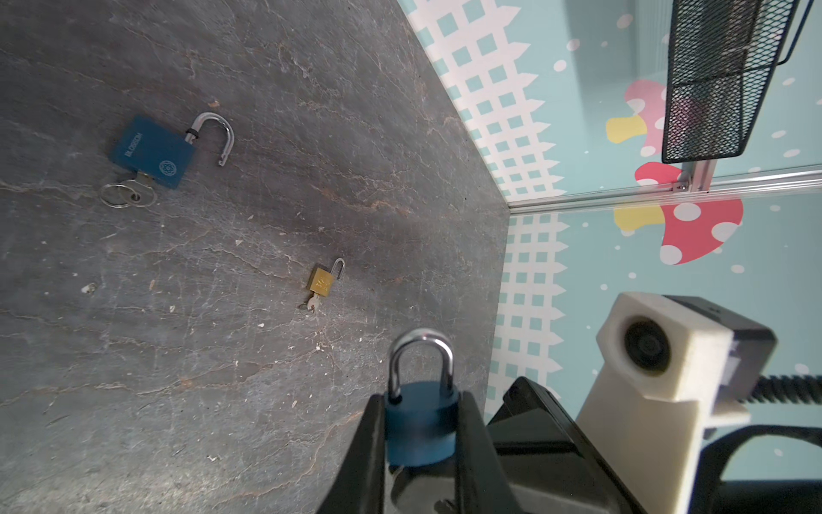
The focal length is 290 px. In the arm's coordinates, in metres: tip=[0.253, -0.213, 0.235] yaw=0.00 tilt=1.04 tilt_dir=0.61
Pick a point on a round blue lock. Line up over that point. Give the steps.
Round blue lock: pixel (420, 429)
Where the gripper would land: (175, 328)
Error right in the image ~ -0.009 m, ignoring height (the point only appears right of the landing spot because of the viewpoint)
Error up in the image ~ 0.001 m
Image right, in the arm's axes = (cos(yaw), sin(yaw)) = (cos(0.00), sin(0.00)) = (1.000, 0.000)
Image up, in the arm's axes = (-sin(yaw), cos(yaw)) = (0.000, 1.000)
Move = error right * image right + error up * image up = -0.009 * (1.000, 0.000) + 0.001 * (0.000, 1.000) = (-0.009, 0.001) m
New position = tip + move = (0.253, -0.213) + (-0.009, 0.001) = (0.244, -0.212) m
Length of the move = sqrt((-0.009)**2 + 0.001**2) = 0.009 m
Lined up to begin with (within 0.02 m)? 0.009 < 0.02, so yes
